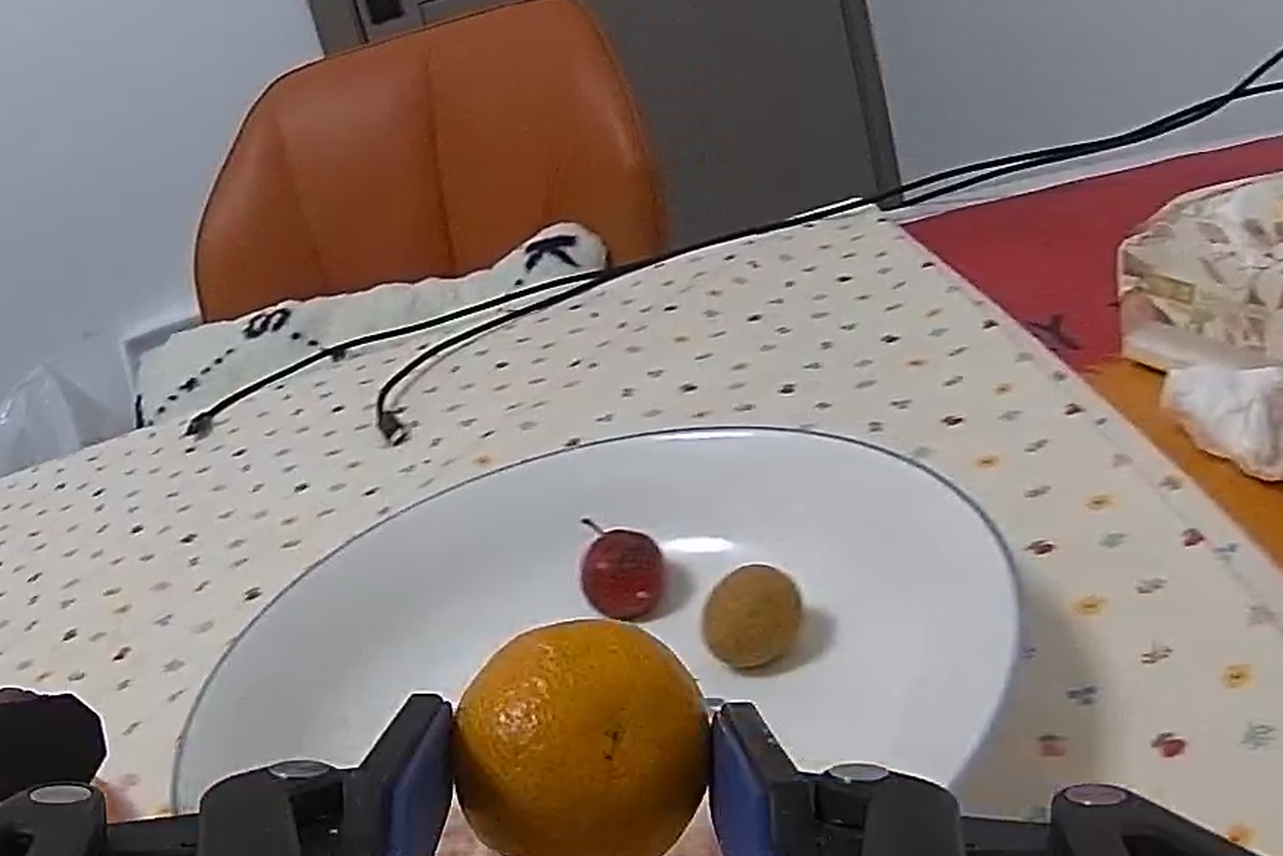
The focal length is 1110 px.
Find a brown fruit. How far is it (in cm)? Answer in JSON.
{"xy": [752, 614], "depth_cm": 27.5}
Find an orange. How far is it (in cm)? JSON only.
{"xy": [580, 751], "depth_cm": 12.3}
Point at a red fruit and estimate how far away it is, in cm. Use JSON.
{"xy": [624, 574], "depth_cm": 31.2}
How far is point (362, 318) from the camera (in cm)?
95.0
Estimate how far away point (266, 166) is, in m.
1.02
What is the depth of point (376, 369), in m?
0.60
